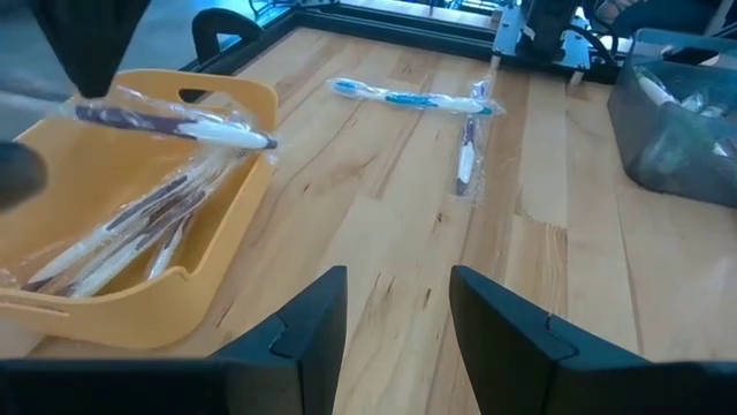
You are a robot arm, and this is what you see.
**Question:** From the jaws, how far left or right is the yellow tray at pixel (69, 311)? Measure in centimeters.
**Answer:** 15.1 centimeters left

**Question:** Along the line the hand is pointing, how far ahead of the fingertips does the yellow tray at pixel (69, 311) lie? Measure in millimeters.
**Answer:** 49 millimeters

